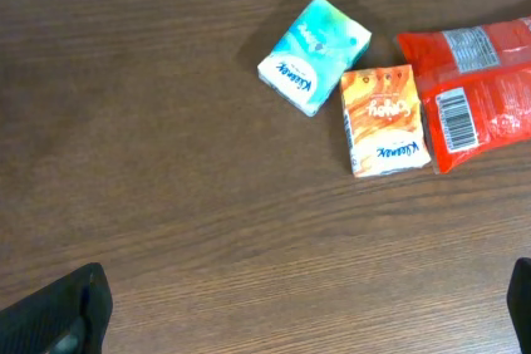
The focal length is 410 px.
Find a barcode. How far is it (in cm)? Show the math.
Location: (452, 101)
Opposite edges: (449, 90), (464, 150)
Size in the image = sqrt((464 - 449)**2 + (150 - 90)**2) = 62 px
True size ~ 4.4 cm
Distance from the camera = focal length * true size / size in the image = 410 * 4.4 / 62 = 29.1 cm
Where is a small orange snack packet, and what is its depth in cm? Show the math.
Location: (379, 93)
Opposite edges: (375, 69), (392, 172)
Size in the image = sqrt((392 - 375)**2 + (172 - 69)**2) = 104 px
True size ~ 7.5 cm
Distance from the camera = focal length * true size / size in the image = 410 * 7.5 / 104 = 29.6 cm
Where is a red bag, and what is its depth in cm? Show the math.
Location: (507, 74)
Opposite edges: (495, 24), (521, 140)
Size in the image = sqrt((521 - 495)**2 + (140 - 24)**2) = 119 px
True size ~ 9.0 cm
Distance from the camera = focal length * true size / size in the image = 410 * 9.0 / 119 = 31.0 cm
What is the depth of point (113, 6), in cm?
32.4
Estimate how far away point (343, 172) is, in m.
0.308
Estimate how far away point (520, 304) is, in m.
0.091
